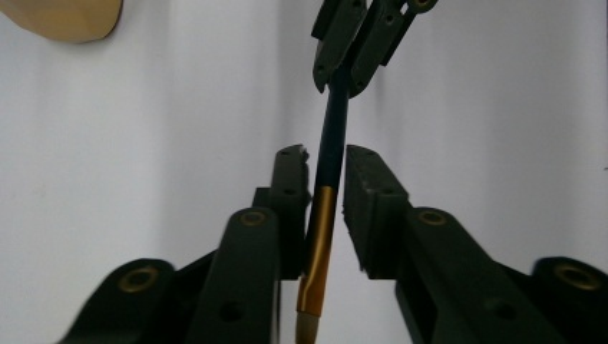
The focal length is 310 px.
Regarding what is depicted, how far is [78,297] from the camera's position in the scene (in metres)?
0.204

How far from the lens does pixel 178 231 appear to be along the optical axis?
0.200 meters

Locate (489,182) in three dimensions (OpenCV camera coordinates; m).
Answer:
(0.112, 0.006, 0.187)

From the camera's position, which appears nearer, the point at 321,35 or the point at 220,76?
the point at 321,35

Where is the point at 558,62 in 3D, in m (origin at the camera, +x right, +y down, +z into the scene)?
(0.153, -0.066, 0.186)

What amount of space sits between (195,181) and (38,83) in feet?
0.427

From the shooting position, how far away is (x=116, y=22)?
208mm

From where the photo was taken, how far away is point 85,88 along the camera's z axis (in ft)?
0.683

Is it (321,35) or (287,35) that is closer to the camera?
(321,35)

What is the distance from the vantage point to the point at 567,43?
7.33 inches

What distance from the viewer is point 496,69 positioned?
0.189m

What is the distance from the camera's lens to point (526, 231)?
0.184 meters

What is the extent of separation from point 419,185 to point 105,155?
0.670 feet

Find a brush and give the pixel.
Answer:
(330, 144)

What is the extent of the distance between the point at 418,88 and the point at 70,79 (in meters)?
0.229

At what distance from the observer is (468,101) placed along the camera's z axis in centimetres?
19.0

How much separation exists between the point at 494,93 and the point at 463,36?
40mm

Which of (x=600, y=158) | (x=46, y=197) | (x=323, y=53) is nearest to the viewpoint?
(x=323, y=53)
